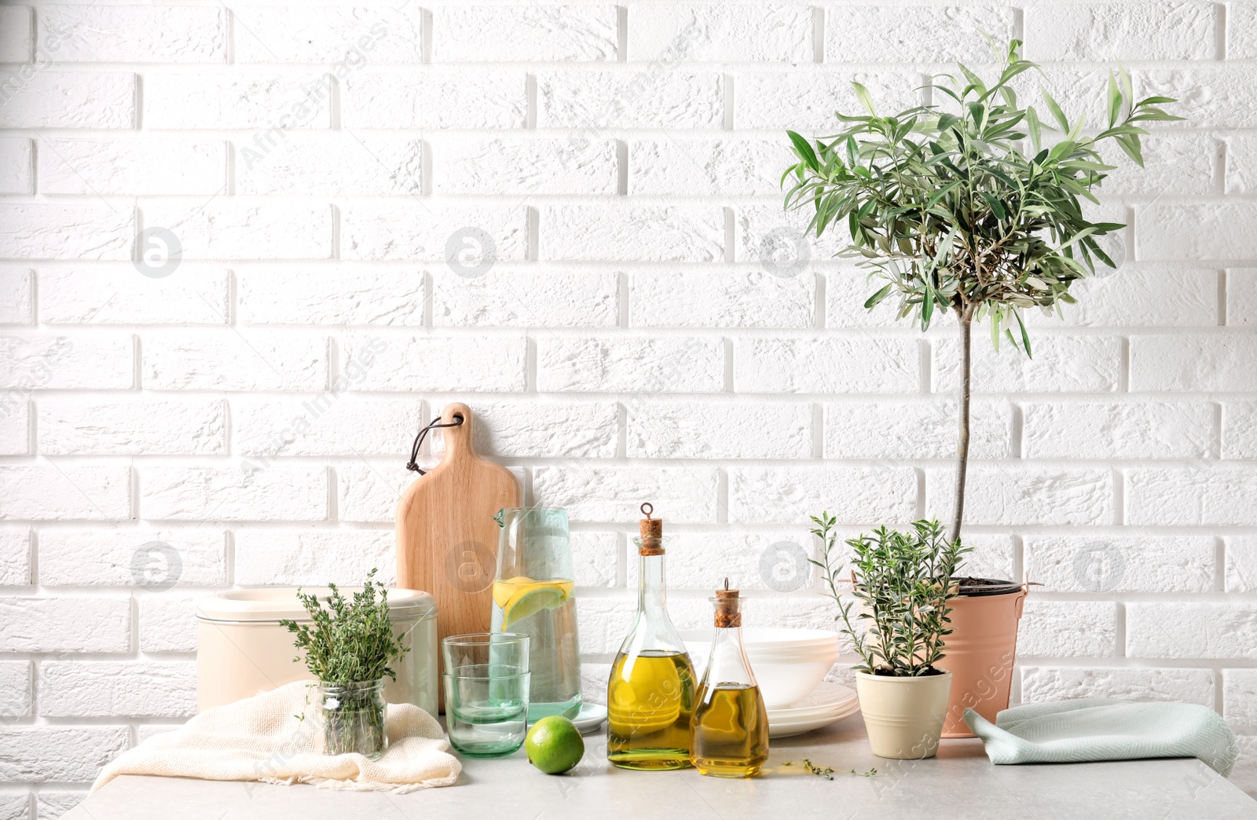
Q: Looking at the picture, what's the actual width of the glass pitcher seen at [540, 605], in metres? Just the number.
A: 0.1
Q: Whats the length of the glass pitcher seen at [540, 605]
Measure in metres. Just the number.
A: 0.2
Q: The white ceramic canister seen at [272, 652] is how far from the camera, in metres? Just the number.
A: 1.4
